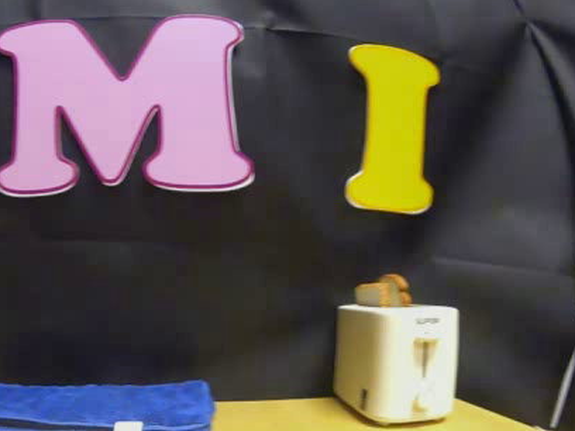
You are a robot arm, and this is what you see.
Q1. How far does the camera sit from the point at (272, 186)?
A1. 70.4 cm

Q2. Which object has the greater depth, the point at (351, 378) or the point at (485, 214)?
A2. the point at (485, 214)

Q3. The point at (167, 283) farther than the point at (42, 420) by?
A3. 22.1 cm

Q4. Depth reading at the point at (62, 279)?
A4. 61.9 cm

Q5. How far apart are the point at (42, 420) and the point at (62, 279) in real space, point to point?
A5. 25.8 cm

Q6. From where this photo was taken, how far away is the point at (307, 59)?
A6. 70.9 cm

